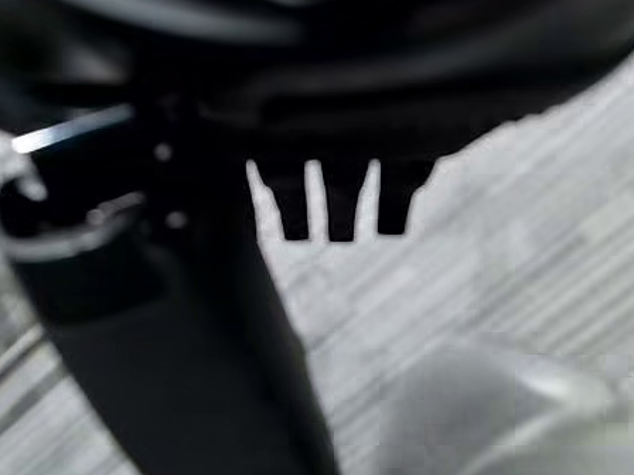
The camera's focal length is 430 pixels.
Compared with pixel (467, 122), pixel (513, 269) is farther from the lens by 0.540 m.
Compared with pixel (180, 396), pixel (562, 221) is farther from the lens by 0.535 m.
Compared with pixel (34, 260), pixel (341, 262) is farther from the lens by 0.675 m.
The distance from the camera to pixel (29, 461) is 0.860 m.
Measured point to point, pixel (34, 260) and pixel (467, 122) are 0.060 m apart.
The actual distance between pixel (341, 262) and pixel (180, 396) is close to 0.670 m.
